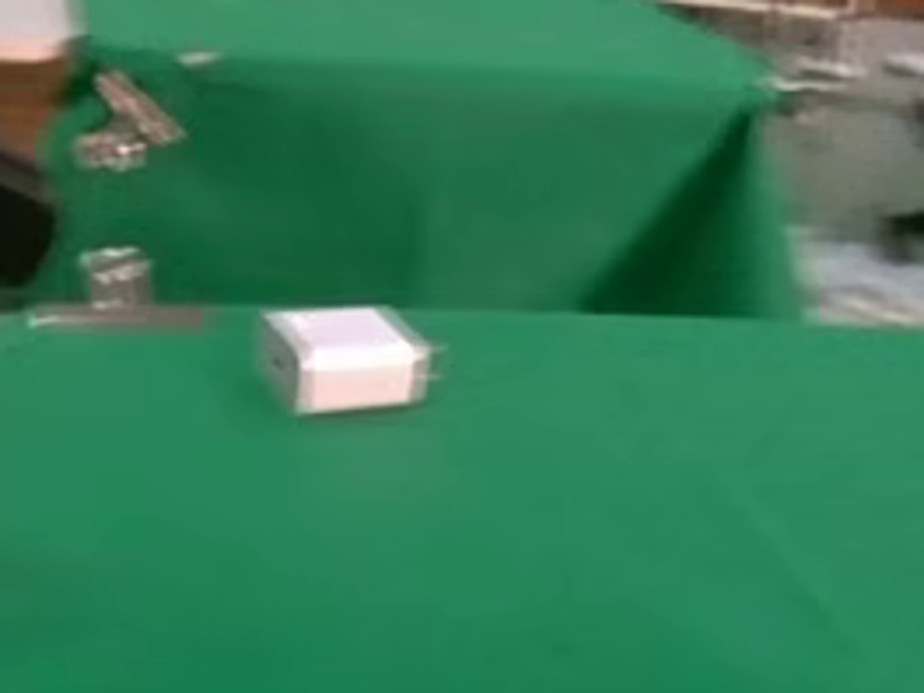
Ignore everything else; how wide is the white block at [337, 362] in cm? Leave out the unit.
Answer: 6.9
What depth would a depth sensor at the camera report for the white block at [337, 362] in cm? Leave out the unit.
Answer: 55.1
